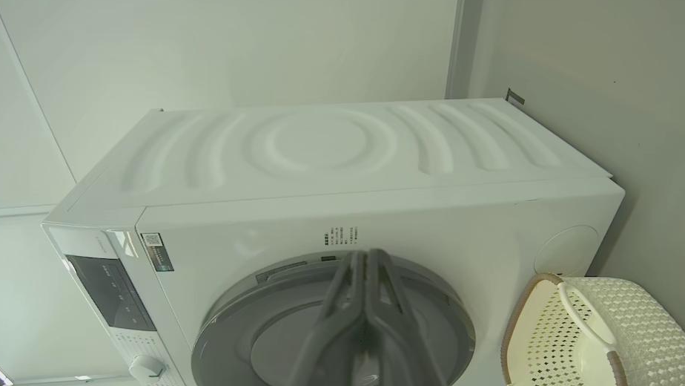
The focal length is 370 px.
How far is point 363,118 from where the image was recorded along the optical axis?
71.0 cm

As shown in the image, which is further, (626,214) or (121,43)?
(121,43)

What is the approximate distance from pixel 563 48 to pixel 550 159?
0.797 feet

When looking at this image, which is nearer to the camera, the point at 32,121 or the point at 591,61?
the point at 591,61

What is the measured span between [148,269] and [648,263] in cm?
68.4

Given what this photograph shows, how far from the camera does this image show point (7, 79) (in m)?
0.963

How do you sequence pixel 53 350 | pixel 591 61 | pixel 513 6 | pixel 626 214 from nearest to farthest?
1. pixel 626 214
2. pixel 591 61
3. pixel 513 6
4. pixel 53 350

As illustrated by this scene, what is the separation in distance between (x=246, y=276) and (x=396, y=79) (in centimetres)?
72.4

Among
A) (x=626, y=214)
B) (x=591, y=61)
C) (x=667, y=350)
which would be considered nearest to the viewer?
(x=667, y=350)

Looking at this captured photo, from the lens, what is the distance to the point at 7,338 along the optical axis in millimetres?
1380

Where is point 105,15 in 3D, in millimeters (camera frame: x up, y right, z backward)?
(418, -557, -910)

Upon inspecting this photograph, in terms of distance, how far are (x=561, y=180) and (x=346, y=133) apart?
35.2 centimetres

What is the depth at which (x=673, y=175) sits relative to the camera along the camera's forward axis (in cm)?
44.3

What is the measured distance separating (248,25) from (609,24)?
76.5cm

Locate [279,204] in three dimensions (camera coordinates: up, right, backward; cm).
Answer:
(-1.5, -8.0, -47.4)

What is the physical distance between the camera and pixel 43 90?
0.983m

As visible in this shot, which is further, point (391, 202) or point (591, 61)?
point (591, 61)

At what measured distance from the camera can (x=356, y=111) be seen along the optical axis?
2.434 feet

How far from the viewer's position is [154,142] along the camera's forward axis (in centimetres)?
63.8

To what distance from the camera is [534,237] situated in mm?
515

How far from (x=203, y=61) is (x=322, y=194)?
26.25 inches

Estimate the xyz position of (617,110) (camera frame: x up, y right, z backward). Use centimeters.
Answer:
(12.8, 42.5, -53.9)

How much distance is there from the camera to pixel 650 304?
456mm
